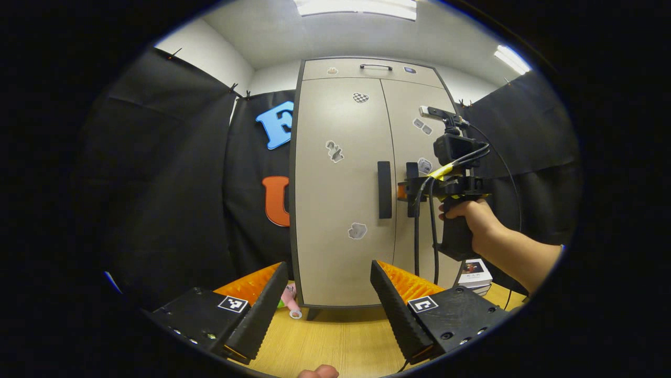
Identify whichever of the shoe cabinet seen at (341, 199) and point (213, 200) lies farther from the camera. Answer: Point (213, 200) sits farther back.
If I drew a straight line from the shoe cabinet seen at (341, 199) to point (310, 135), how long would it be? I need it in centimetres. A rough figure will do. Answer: About 20 centimetres, straight-line.
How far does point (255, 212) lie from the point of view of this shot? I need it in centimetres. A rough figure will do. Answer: The depth is 82 centimetres.
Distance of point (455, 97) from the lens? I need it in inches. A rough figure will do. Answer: 40 inches from the camera.
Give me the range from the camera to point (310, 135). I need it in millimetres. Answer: Roughly 404 millimetres from the viewpoint.
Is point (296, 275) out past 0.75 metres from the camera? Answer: No.
